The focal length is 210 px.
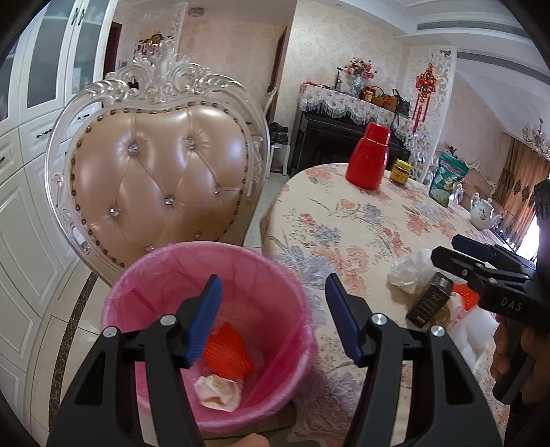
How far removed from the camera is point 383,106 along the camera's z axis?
2.154 meters

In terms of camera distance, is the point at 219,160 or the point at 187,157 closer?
the point at 187,157

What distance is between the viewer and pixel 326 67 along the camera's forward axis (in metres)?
2.071

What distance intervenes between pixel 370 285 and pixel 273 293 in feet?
0.565

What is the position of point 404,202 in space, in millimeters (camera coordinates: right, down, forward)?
(486, -90, 682)

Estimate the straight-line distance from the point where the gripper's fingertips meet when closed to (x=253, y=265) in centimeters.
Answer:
15.8

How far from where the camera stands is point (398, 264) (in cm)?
31.8

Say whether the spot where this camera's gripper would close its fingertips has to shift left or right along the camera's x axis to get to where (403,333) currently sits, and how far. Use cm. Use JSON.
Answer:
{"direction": "right", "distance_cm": 5.1}

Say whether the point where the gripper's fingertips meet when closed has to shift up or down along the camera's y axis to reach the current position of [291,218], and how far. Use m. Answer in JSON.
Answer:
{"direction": "up", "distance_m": 0.052}

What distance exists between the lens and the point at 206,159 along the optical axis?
42.8cm

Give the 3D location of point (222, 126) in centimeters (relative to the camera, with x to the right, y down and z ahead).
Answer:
(-11.7, -22.8, 43.5)

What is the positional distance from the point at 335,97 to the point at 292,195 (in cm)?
216.1

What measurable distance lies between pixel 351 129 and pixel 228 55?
2622 mm

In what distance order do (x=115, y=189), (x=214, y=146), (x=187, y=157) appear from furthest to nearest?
(x=214, y=146) > (x=187, y=157) > (x=115, y=189)

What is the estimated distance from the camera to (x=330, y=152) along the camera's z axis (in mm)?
2353

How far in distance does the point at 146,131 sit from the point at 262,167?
307mm

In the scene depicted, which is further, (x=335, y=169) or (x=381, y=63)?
(x=381, y=63)

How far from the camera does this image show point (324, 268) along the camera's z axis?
13.63 inches

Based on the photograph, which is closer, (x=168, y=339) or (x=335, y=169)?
(x=168, y=339)

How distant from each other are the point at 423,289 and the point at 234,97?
1.813 feet

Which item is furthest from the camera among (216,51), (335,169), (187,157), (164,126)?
(216,51)

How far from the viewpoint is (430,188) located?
0.842m

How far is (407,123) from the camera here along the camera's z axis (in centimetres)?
221.7

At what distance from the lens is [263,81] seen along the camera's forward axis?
3.145 meters

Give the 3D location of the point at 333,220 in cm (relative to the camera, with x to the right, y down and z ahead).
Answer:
(14.0, -1.4, 48.1)

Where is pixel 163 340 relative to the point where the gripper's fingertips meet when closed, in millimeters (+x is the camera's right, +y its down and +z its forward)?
(-41, 7, -68)

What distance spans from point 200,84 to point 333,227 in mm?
446
